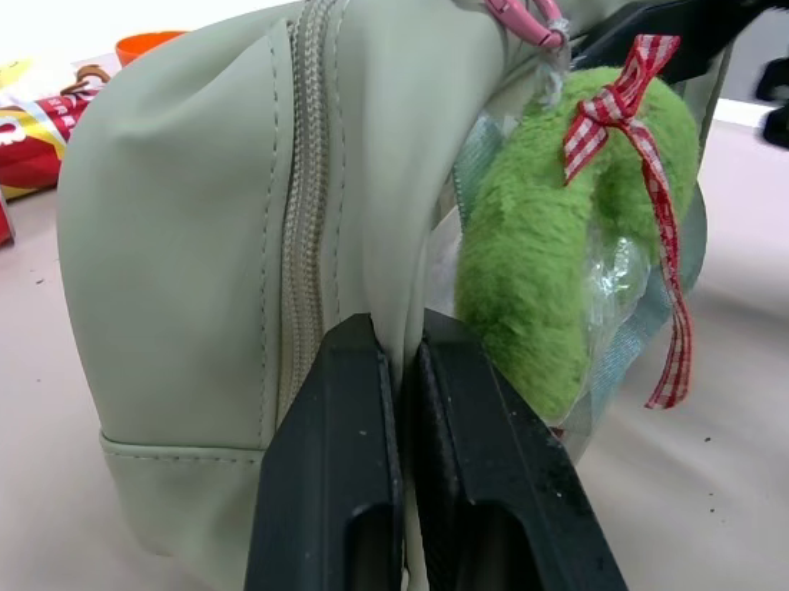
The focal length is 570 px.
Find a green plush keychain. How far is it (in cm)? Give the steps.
Pixel: (604, 159)
Edge pixels: (570, 409), (582, 71)
Size in the image = sqrt((582 - 570)^2 + (409 - 71)^2) = 338 px
Real size ≈ 6.3 cm
Depth = focal length * real size / size in the image = 570 * 6.3 / 338 = 10.6 cm
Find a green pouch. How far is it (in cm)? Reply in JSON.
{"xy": [258, 171], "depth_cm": 10.2}
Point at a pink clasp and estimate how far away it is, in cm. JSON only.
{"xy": [503, 2], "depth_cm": 10.1}
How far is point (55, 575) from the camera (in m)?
0.169
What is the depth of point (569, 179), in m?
0.099
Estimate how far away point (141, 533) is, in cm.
13.8
